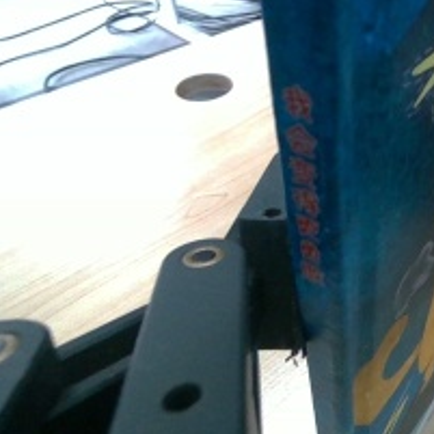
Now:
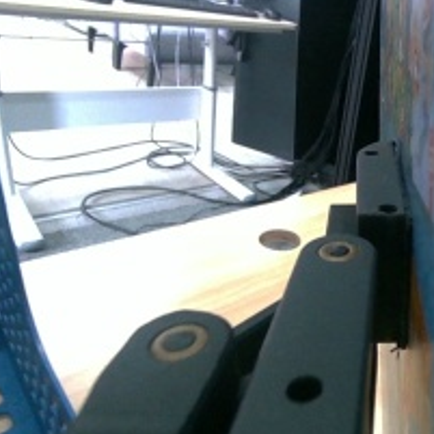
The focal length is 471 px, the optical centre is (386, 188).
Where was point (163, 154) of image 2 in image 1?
[122, 17]
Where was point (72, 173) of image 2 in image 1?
[27, 53]
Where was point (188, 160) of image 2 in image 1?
[152, 20]
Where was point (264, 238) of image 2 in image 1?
[185, 89]
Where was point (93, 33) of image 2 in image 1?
out of view
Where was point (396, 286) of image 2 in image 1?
on the gripper
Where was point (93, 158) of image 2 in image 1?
[47, 33]
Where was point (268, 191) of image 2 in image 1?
hidden
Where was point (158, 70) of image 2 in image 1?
out of view
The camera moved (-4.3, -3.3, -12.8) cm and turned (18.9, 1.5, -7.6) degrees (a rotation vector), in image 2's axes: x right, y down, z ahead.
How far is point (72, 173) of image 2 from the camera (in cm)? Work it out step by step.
Same point in image 1: (27, 53)
Lens distortion: too large to triangulate
Estimated depth ≈ 188.8 cm
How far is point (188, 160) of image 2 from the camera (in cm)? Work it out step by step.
Same point in image 1: (152, 20)
Lens distortion: small
With the camera's turn undone = (152, 20) rotated by (-18.9, -1.5, 7.6) degrees = (166, 153)
Disparity in x = 166 - 188 = -22 px
Pixels from centre = 166 - 386 = -220 px
Depth = (focal length * move right - pixels from centre * move ahead) / disparity = (471 * (-4.3) - (-220) * (-12.8)) / (-22) = (-2025.3 - 2816) / (-22) = -4841.3 / (-22) = 220.1 cm
